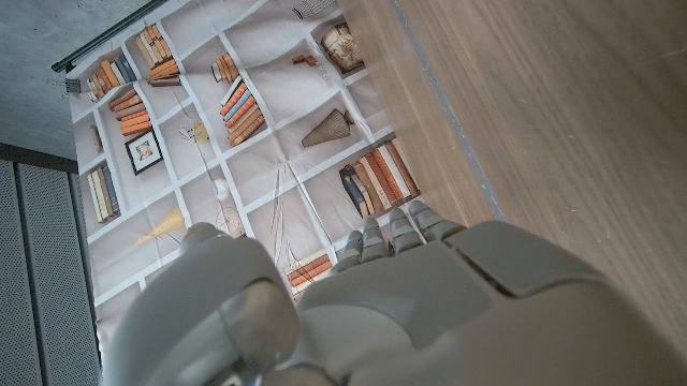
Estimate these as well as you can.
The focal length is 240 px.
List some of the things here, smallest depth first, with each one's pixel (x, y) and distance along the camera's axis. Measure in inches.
1. printed bookshelf backdrop: [265, 121], 24.4 in
2. black metal rod: [67, 63], 31.3 in

